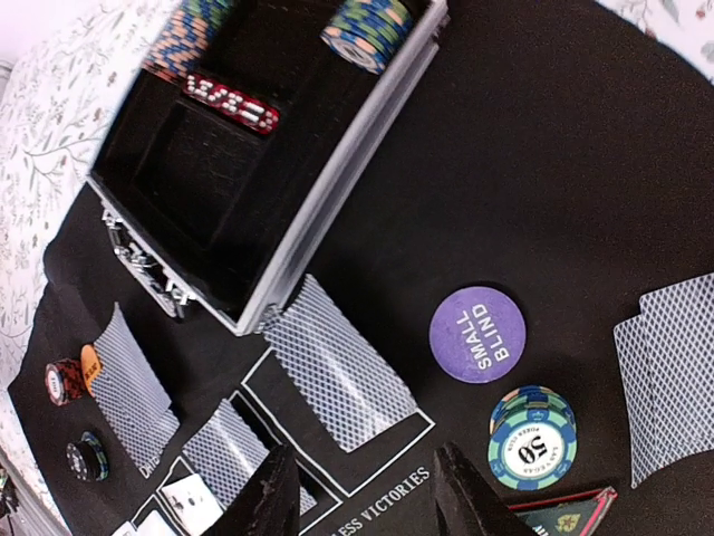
Any idea how far the open case near <223, 168> is from the spot at pixel <343, 221>? I need it in cm.
Answer: 9.0 cm
Which of these is closer to the viewer: the open case near <223, 168> or the purple SMALL BLIND disc near <478, 335>?
Answer: the purple SMALL BLIND disc
What's the depth to the spot at pixel <672, 117>? I need it in cm.
Answer: 14.3 cm
Along the viewing direction, how far away is the spot at pixel <417, 468>? I need it in cm.
Answer: 18.1 cm
